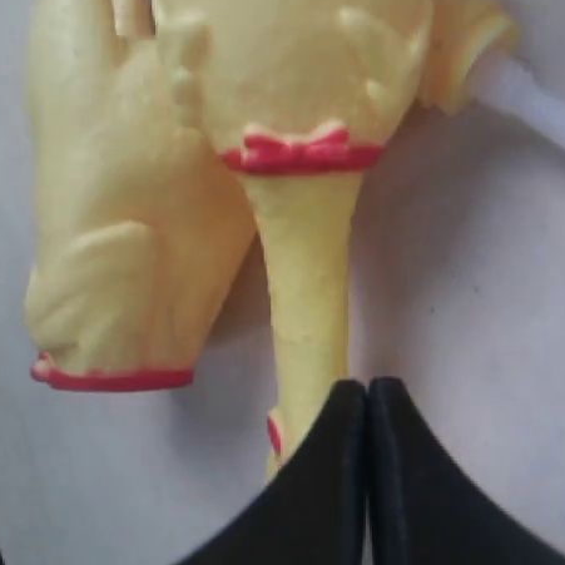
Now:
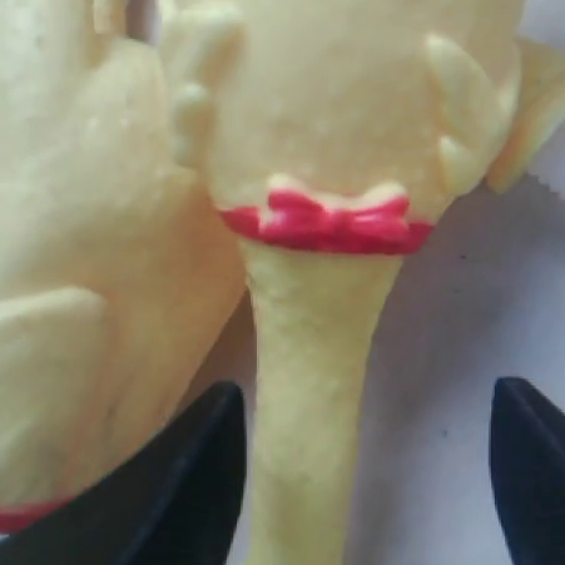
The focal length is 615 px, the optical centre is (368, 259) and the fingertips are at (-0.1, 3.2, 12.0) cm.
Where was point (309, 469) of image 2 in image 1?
[310, 333]
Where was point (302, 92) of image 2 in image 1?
[255, 63]
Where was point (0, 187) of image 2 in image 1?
[69, 156]
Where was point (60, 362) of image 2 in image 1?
[127, 274]
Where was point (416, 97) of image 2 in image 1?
[340, 55]
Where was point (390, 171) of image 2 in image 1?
[331, 111]
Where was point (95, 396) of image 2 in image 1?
[157, 297]
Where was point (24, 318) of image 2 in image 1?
[96, 245]
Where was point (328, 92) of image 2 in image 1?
[272, 61]
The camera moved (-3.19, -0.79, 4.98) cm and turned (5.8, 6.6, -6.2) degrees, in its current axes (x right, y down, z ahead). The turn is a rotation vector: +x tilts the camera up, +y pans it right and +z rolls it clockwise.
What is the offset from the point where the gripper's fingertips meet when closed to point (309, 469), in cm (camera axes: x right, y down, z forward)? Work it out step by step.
In image 1: (310, 333)
Lens distortion: small
With the camera's turn undone = (310, 333) rotated by (-5.8, -6.6, 6.2) degrees = (224, 388)
Disparity in x = 224 - 309 = -85 px
Pixels from centre = 224 - 368 = -144 px
Depth = (focal length * move right - pixels from centre * move ahead) / disparity = (615 * (-3.19) - (-144) * 4.98) / (-85) = (-1961.85 - (-717.12)) / (-85) = -1244.73 / (-85) = 14.6 cm
Right of the camera = (x - centre x) * depth / focal length = (309 - 368) * 14.6 / 615 = -1.4 cm
Down from the camera = (y - centre y) * depth / focal length = (469 - 259) * 14.6 / 615 = 5.0 cm
Offset = (right, down, depth) - fingertips = (-1.4, 5.0, 14.6) - (-0.1, 3.2, 12.0) = (-1.3, 1.8, 2.6) cm
Between the fingers? no
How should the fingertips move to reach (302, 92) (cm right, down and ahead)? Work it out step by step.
In image 1: (255, 63)
Lens distortion: small
With the camera's turn undone = (255, 63) rotated by (-5.8, -6.6, 6.2) degrees = (203, 111)
Disparity in x = 203 - 302 = -99 px
Pixels from centre = 203 - 368 = -165 px
Depth = (focal length * move right - pixels from centre * move ahead) / disparity = (615 * (-3.19) - (-165) * 4.98) / (-99) = (-1961.85 - (-821.7)) / (-99) = -1140.15 / (-99) = 11.5 cm
Right of the camera = (x - centre x) * depth / focal length = (302 - 368) * 11.5 / 615 = -1.2 cm
Down from the camera = (y - centre y) * depth / focal length = (92 - 259) * 11.5 / 615 = -3.1 cm
Offset = (right, down, depth) - fingertips = (-1.2, -3.1, 11.5) - (-0.1, 3.2, 12.0) = (-1.1, -6.3, -0.5) cm
Between the fingers? no
